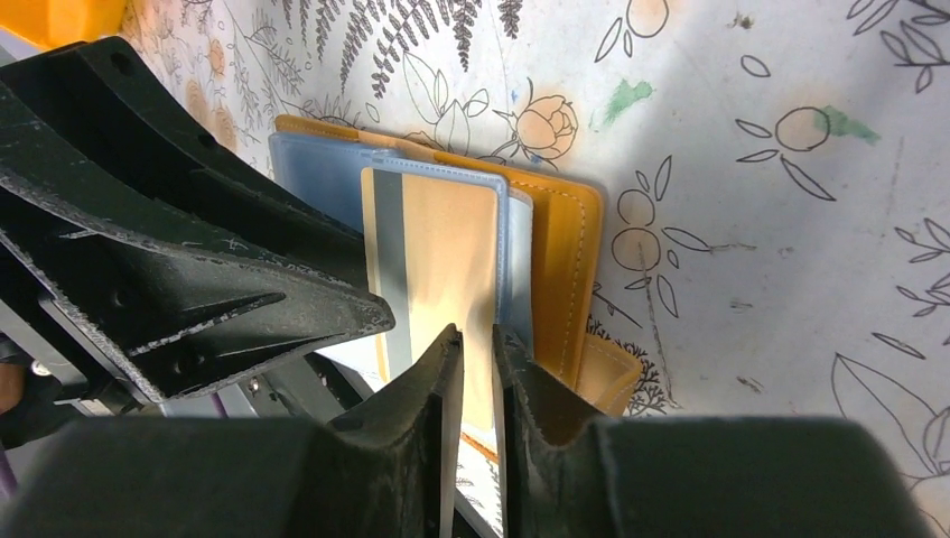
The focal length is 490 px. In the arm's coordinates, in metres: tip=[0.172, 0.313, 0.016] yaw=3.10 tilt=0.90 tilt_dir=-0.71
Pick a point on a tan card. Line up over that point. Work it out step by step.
Tan card: at (446, 262)
Going straight down, the gripper lands at: (478, 333)
Gap right in the image ≈ -0.011 m
Gap up in the image ≈ 0.021 m
Image right, in the arm's axes = (cos(yaw), sin(yaw)) = (cos(3.10), sin(3.10)) = (-0.999, 0.042)
Image up, in the arm's axes = (-sin(yaw), cos(yaw)) = (-0.042, -0.999)
Move = gap right × image right + gap up × image up = -0.011 × (-0.999, 0.042) + 0.021 × (-0.042, -0.999) = (0.010, -0.021) m
Goal = tip + move = (0.172, 0.313) + (0.010, -0.021) = (0.182, 0.292) m
Length of the move = √(0.010² + (-0.021)²) = 0.023 m
Already lined up (within 0.02 m)? 0.023 ≥ 0.02, so no
